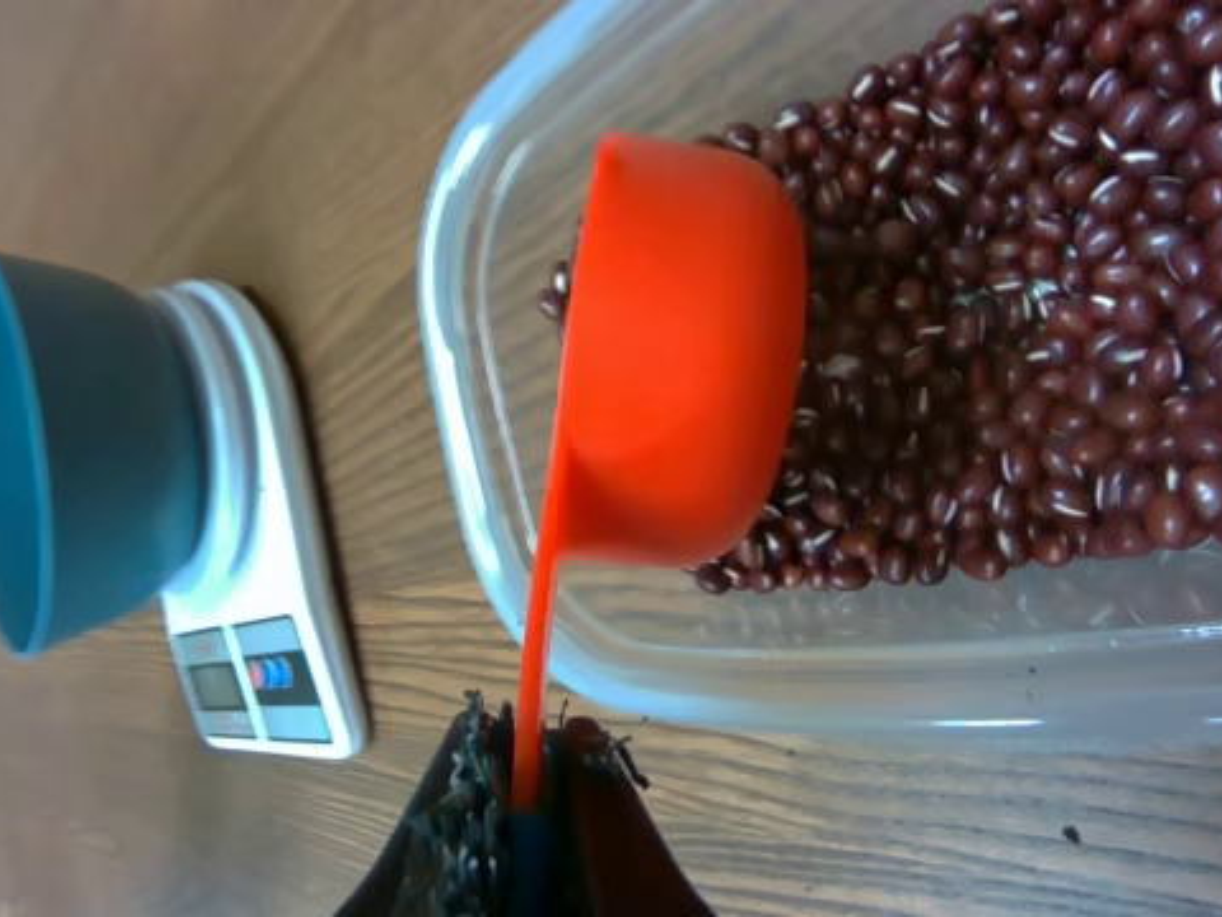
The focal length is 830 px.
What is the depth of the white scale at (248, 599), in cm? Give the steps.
True size ≈ 21.1 cm
Edge pixels: (183, 284), (283, 753)
Size in pixels = √((283 − 183)² + (753 − 284)²) = 480 px
Distance from the camera = focal length × true size / size in pixels = 830 × 21.1 / 480 = 36.5 cm
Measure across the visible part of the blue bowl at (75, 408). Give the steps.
True size ≈ 13.8 cm
Edge pixels: (55, 265), (100, 624)
Size in pixels = √((100 − 55)² + (624 − 265)²) = 362 px
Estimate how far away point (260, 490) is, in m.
0.339
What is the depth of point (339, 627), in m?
0.337
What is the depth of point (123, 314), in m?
0.318
